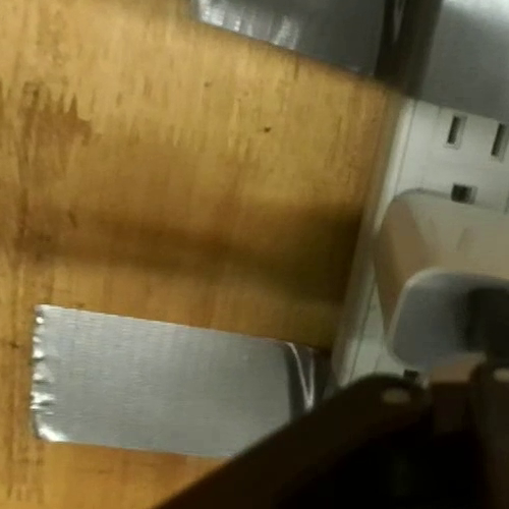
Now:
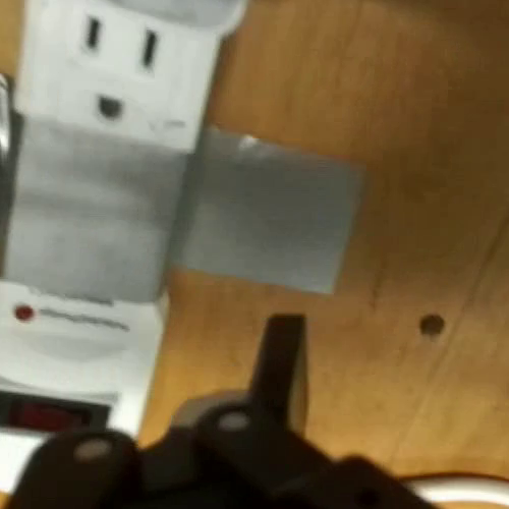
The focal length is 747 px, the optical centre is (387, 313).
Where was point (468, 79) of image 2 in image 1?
out of view
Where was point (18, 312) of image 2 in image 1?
out of view
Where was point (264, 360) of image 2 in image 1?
on the gripper
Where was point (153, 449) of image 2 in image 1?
on the gripper
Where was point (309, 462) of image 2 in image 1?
on the gripper
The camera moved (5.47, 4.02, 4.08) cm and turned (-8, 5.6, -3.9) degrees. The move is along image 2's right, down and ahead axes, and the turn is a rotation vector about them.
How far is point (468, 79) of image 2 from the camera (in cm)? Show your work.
In image 1: out of view, so can't triangulate
Depth by eye ≈ 23.4 cm
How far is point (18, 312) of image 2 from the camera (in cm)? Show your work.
In image 1: out of view, so can't triangulate
Depth by eye ≈ 20.6 cm
